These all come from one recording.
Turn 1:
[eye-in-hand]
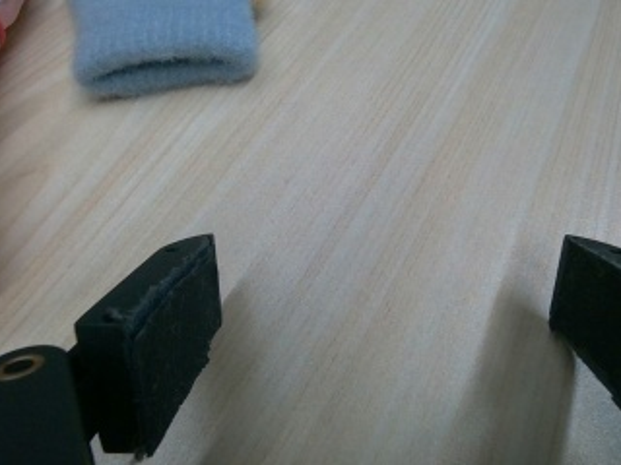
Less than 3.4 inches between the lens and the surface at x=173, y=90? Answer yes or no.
No.
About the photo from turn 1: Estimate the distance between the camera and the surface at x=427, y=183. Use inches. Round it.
Looks like 5 inches.
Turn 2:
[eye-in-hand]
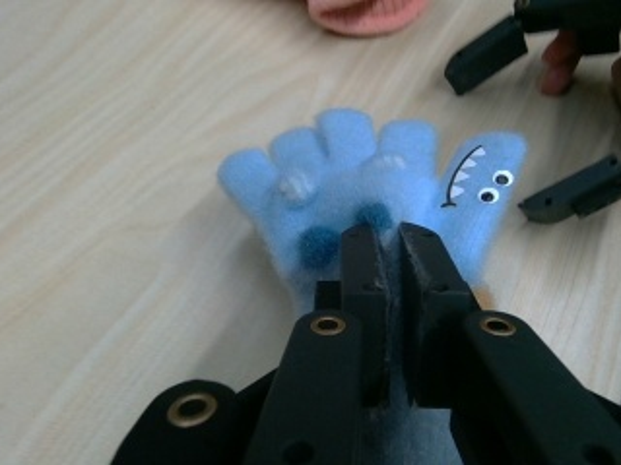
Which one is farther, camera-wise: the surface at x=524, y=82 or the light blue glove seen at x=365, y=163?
It's the surface at x=524, y=82.
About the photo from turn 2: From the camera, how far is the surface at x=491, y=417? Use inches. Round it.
Depth: 2 inches.
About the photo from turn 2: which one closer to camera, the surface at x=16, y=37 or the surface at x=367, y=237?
Should be the surface at x=367, y=237.
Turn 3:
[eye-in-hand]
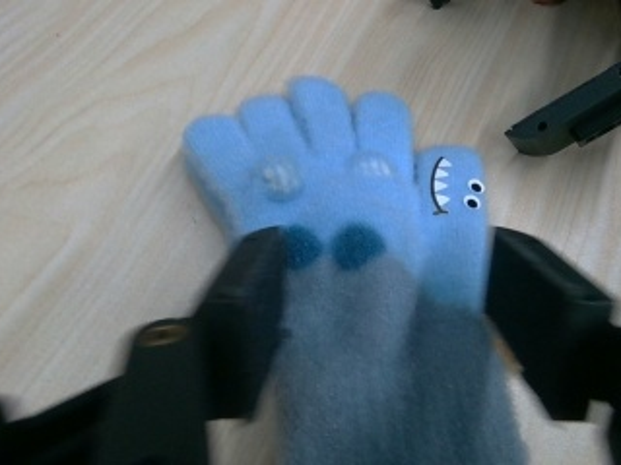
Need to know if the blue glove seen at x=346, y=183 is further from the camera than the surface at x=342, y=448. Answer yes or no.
Yes.
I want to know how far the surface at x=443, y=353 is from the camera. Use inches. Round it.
4 inches, roughly.
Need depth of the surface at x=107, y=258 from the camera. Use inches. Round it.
Around 5 inches.
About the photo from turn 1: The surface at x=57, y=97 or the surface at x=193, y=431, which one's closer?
The surface at x=193, y=431, it seems.
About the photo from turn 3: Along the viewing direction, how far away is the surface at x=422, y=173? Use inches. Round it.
The surface at x=422, y=173 sits about 5 inches away.
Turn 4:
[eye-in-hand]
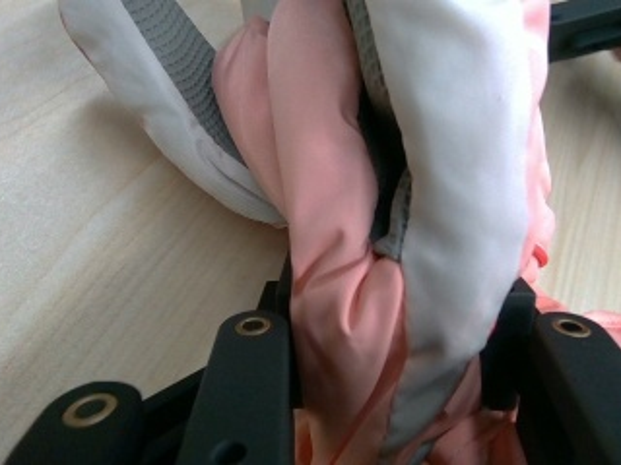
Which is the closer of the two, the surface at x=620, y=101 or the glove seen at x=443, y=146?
the glove seen at x=443, y=146
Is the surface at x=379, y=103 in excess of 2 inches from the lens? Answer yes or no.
Yes.
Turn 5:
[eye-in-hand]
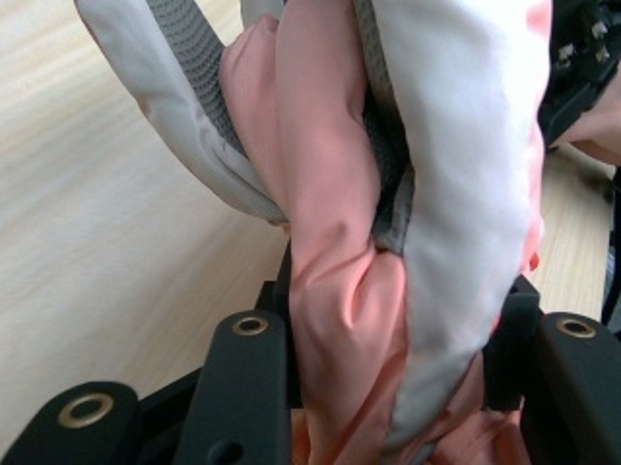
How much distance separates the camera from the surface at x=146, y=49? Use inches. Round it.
Maybe 3 inches.
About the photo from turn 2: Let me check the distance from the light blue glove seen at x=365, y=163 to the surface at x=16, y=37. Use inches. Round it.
That's roughly 8 inches.
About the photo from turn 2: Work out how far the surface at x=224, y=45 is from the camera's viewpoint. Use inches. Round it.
Maybe 9 inches.
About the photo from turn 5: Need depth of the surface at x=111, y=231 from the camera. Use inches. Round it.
It's 7 inches away.
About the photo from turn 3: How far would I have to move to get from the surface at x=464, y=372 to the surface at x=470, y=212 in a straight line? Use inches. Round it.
roughly 2 inches
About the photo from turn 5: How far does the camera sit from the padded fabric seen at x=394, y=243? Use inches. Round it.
About 3 inches from the camera.
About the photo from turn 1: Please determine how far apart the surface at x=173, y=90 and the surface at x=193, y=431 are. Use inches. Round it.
That's roughly 4 inches.
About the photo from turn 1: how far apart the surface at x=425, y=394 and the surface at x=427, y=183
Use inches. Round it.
My estimate is 2 inches.
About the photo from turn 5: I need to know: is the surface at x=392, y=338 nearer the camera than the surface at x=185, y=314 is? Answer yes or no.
Yes.
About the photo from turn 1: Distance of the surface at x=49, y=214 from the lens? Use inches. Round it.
5 inches.
